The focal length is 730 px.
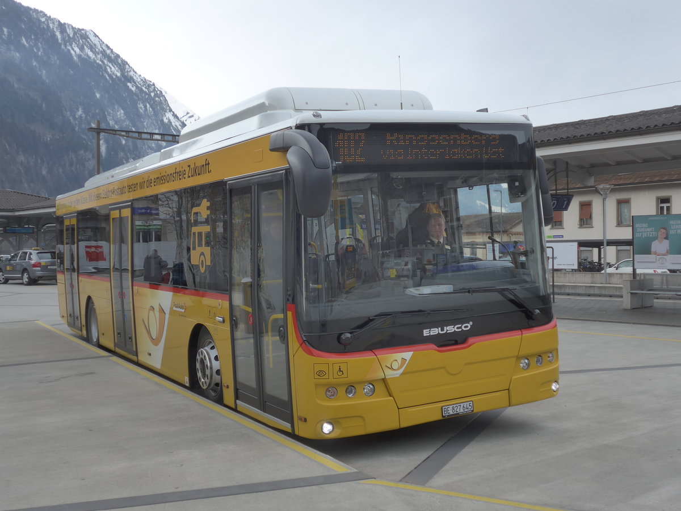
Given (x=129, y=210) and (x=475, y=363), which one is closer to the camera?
(x=475, y=363)

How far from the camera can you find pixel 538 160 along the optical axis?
22.4 ft

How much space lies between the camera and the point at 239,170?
23.0ft

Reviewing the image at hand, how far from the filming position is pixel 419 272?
5957mm

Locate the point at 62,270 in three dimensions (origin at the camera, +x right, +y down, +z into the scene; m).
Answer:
(-5.81, 0.31, 15.18)

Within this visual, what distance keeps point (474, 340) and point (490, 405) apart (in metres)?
0.60

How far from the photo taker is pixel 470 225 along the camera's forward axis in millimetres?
6258

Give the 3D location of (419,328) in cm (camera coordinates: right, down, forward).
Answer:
(64, 59, 587)

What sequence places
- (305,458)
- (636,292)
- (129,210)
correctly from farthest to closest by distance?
(636,292)
(129,210)
(305,458)

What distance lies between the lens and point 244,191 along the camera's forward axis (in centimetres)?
685

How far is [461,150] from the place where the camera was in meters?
6.25

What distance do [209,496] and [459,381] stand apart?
7.54ft

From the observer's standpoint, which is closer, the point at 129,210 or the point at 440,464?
the point at 440,464

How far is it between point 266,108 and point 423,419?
11.8 feet

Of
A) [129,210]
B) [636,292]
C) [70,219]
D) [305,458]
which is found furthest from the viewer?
[636,292]

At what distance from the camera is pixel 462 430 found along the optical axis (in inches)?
268

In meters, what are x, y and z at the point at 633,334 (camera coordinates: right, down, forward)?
(5.58, 1.50, 13.84)

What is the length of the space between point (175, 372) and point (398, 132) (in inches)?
177

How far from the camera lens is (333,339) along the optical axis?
5.65m

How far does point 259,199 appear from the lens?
655 centimetres

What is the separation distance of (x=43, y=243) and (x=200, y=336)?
1960 inches

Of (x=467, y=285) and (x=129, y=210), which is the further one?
(x=129, y=210)

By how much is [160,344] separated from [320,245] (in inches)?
175
